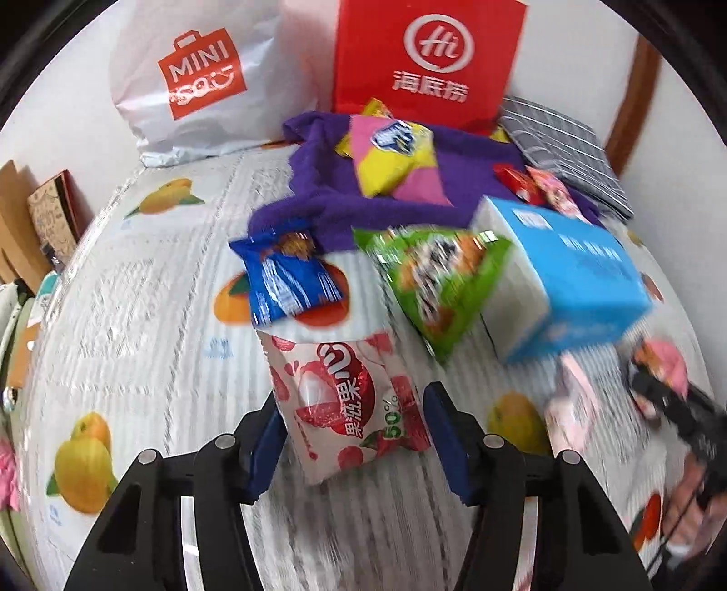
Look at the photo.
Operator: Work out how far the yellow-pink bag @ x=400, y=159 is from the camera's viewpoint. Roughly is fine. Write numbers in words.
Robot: One hundred seventy-four millimetres
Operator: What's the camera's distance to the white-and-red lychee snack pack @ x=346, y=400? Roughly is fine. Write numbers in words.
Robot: One hundred one millimetres
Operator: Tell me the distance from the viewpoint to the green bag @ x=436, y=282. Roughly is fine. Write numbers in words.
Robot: One hundred thirty-three millimetres
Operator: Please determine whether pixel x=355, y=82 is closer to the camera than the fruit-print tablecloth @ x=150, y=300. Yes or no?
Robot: No
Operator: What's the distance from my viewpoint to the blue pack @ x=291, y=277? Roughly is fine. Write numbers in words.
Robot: One hundred forty-nine millimetres
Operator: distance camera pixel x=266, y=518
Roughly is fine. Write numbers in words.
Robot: Ninety-four millimetres
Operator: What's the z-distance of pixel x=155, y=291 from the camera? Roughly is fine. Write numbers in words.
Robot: One hundred fifty-two millimetres
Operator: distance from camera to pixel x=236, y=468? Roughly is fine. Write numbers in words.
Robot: Sixty-six millimetres
